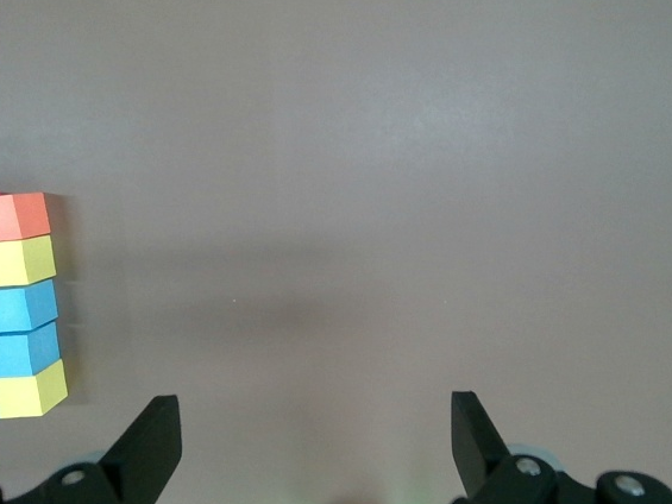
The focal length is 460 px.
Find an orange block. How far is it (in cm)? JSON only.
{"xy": [8, 216], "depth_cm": 60.4}
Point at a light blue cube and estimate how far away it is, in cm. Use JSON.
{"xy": [14, 309], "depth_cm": 62.0}
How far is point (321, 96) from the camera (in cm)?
63.2
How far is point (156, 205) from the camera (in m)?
0.660
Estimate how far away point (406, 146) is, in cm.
63.8
